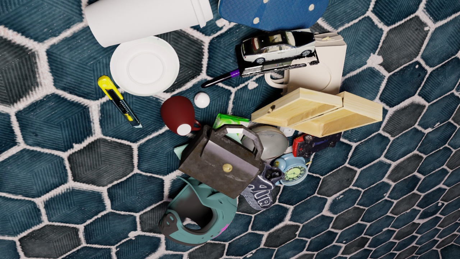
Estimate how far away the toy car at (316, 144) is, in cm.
109.0
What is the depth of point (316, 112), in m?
0.858
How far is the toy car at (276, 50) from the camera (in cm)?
76.6
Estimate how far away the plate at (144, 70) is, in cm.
76.3
